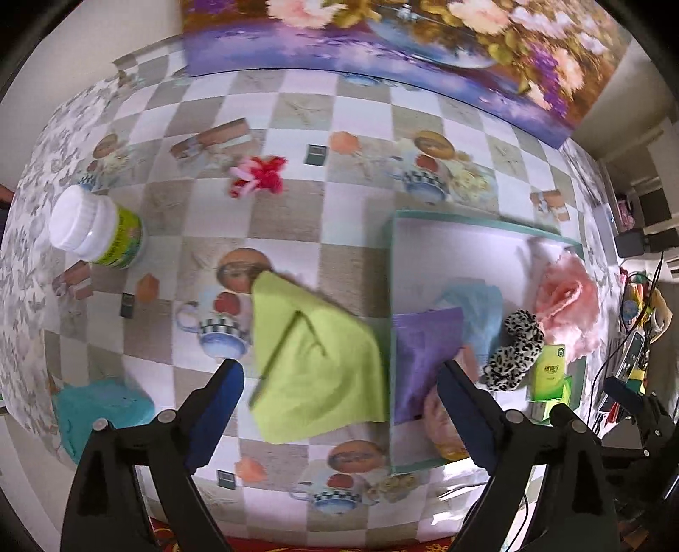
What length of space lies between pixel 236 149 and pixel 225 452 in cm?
30.3

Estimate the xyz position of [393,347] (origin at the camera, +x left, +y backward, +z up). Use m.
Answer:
(-0.043, -0.194, -0.043)

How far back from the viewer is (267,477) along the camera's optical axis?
0.664ft

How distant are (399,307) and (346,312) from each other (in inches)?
1.88

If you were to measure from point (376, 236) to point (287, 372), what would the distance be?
0.471ft

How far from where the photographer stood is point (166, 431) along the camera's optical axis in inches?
2.37

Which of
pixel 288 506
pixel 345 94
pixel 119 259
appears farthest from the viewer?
pixel 345 94

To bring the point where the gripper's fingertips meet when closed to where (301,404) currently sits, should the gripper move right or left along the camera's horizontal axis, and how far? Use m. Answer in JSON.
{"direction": "left", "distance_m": 0.031}

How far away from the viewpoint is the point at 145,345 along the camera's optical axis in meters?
0.200

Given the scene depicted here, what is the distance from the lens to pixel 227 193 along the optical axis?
8.71 inches

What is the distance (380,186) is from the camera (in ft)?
0.778

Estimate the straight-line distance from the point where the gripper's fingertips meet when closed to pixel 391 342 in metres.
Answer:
0.076

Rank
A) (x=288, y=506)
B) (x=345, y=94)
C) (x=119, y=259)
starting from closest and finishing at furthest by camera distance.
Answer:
(x=119, y=259) → (x=288, y=506) → (x=345, y=94)

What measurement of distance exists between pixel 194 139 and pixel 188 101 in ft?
0.259

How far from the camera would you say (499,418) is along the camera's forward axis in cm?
6.7

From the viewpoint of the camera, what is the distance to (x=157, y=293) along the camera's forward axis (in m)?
0.206

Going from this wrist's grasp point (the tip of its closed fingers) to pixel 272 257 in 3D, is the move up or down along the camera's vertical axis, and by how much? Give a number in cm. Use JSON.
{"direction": "up", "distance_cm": 6.4}

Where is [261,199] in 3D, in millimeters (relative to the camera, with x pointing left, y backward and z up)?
(71, -224, 86)

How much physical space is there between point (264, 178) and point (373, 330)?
6.53 inches

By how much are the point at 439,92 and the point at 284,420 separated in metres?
0.429

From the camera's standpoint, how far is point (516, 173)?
261 millimetres

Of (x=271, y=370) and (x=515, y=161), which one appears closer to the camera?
(x=271, y=370)

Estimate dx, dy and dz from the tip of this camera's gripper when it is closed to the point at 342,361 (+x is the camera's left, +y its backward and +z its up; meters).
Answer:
(-0.004, -0.082, -0.024)

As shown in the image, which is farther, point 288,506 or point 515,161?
point 515,161

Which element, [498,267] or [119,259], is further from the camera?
[498,267]

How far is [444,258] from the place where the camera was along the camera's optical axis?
23.5cm

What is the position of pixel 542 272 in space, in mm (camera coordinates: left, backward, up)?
(-256, -252, 24)
